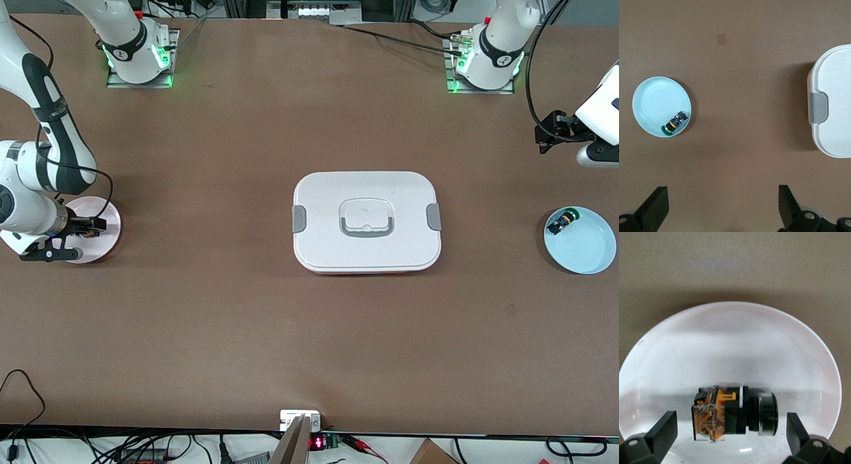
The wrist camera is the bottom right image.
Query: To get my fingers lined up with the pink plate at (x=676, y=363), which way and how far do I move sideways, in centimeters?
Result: For the pink plate at (x=676, y=363): 4.6 centimeters to the left.
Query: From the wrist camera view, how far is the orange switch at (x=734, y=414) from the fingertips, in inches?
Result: Roughly 0.9 inches.
